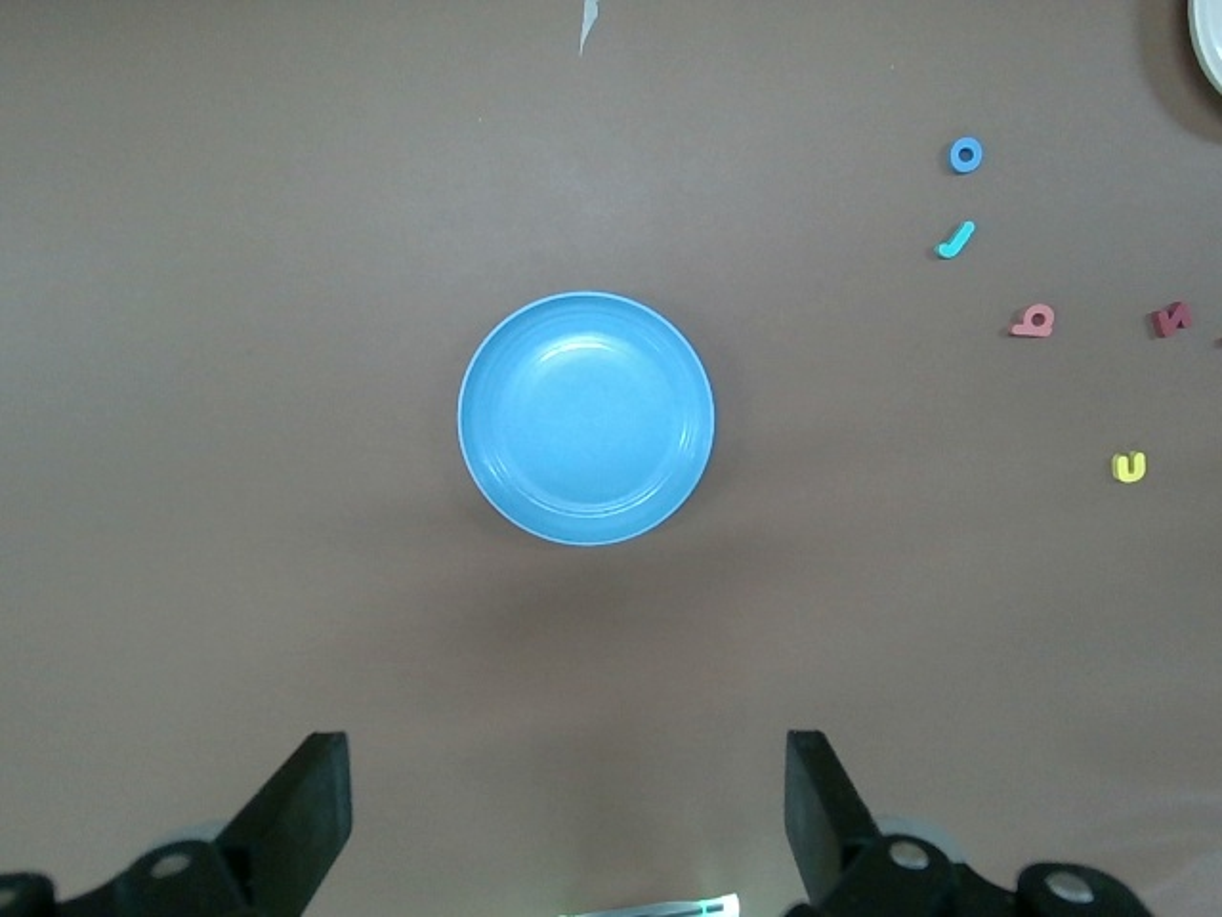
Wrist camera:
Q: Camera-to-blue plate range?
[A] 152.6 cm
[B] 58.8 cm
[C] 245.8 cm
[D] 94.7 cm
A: B
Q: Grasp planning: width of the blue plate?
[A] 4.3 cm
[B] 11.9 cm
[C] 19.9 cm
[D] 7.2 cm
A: C
